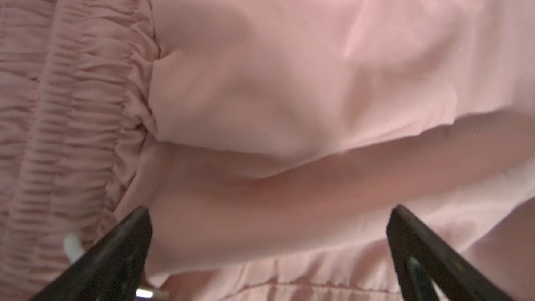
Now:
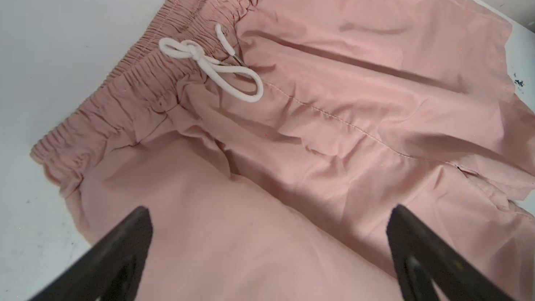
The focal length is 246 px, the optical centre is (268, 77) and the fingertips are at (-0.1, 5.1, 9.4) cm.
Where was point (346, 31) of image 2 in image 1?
[362, 114]
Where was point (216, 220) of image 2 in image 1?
out of view
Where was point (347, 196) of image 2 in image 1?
out of view
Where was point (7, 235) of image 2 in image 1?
out of view
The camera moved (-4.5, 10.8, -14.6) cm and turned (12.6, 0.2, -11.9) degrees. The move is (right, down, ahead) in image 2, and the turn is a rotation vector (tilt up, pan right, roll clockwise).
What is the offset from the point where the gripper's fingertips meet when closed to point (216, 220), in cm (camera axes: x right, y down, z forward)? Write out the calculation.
Same point in image 1: out of view, so can't triangulate
Depth by eye: about 17.7 cm
Right of the camera: about -3.7 cm
Down from the camera: about 9.7 cm
Offset = (right, down, depth) - fingertips = (-3.7, 9.7, 17.7) - (-0.1, 5.1, 9.4) = (-3.6, 4.6, 8.3) cm
Is that point where the fingertips would close? no
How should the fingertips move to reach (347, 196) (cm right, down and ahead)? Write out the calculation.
Same point in image 1: out of view, so can't triangulate
Depth by eye: about 23.3 cm
Right of the camera: about 7.5 cm
Down from the camera: about 10.5 cm
Offset = (right, down, depth) - fingertips = (7.5, 10.5, 23.3) - (-0.1, 5.1, 9.4) = (7.6, 5.4, 13.9) cm
Is that point where the fingertips would close? no
